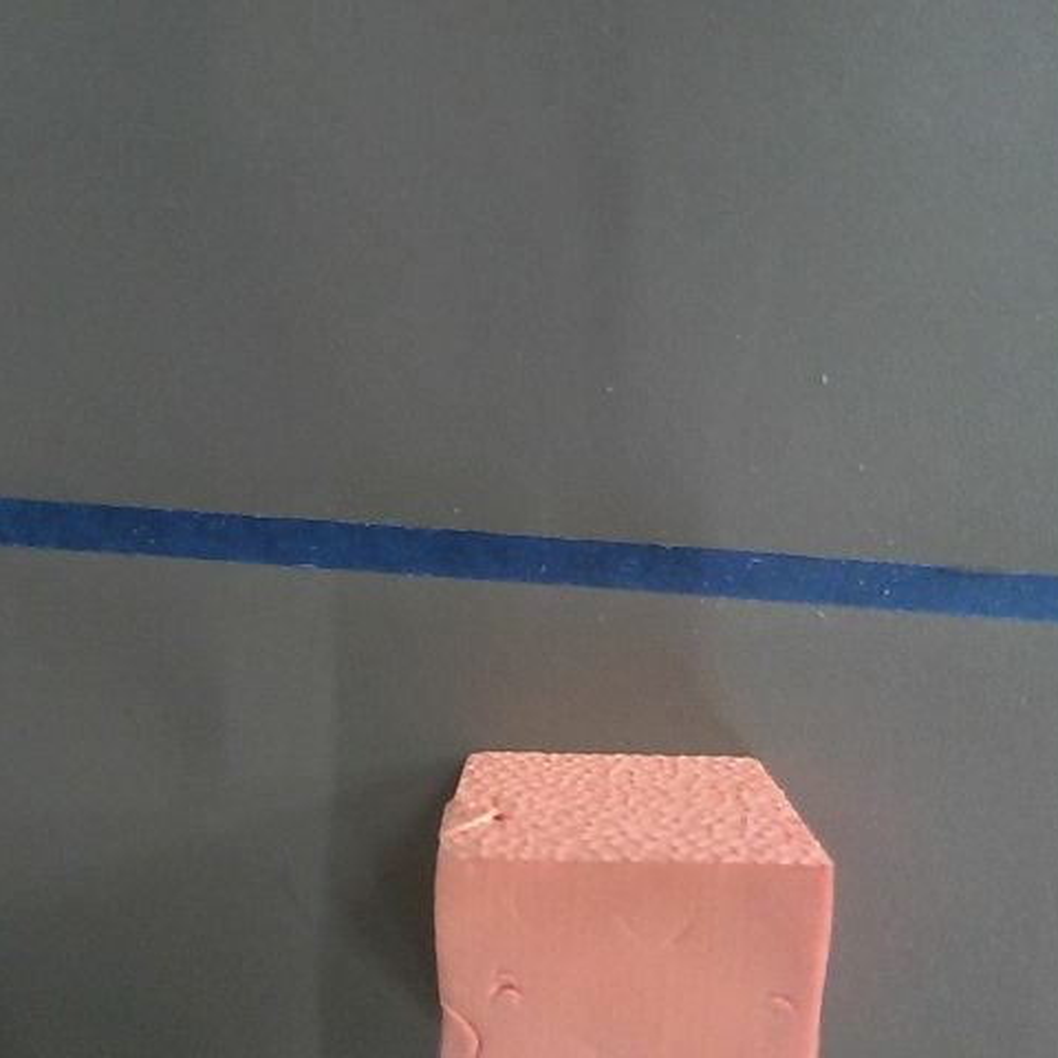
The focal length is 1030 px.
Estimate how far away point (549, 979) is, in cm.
15.1
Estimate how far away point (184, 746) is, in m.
0.21
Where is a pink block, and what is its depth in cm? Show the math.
Location: (635, 904)
Edges: (437, 904), (832, 904)
Apparent span = 832 − 437 = 395 px
Real span ≈ 5.8 cm
Distance from the camera = focal length × real span ÷ apparent span = 1030 × 5.8 ÷ 395 = 15.1 cm
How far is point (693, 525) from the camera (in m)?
0.21
